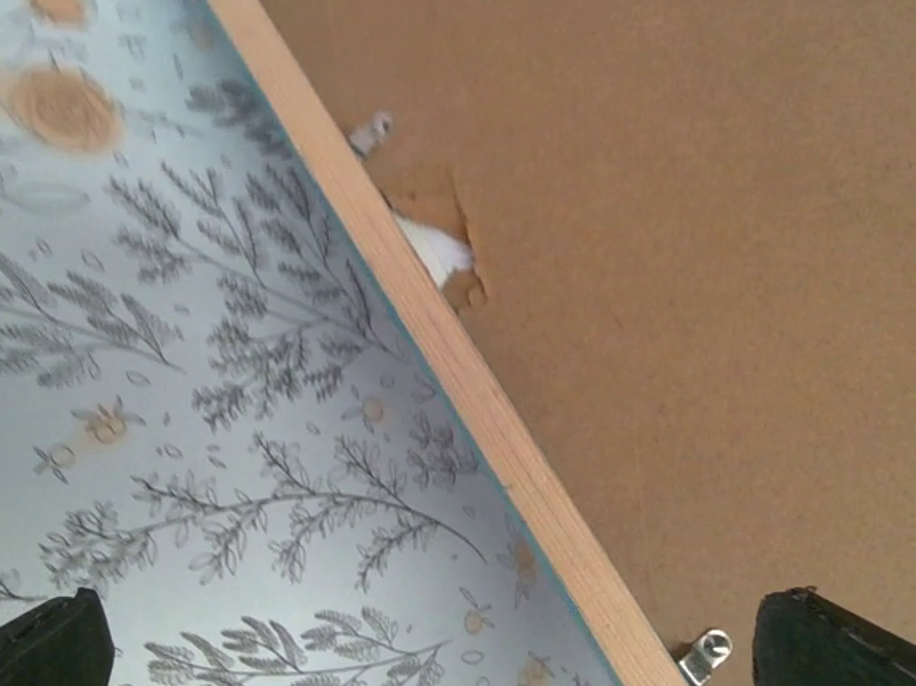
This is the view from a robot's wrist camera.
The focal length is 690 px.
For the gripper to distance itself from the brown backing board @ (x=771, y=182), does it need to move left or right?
Left.
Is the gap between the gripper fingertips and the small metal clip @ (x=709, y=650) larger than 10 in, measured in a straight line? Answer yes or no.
No.
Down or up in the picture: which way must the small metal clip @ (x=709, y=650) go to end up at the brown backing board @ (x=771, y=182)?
Up.
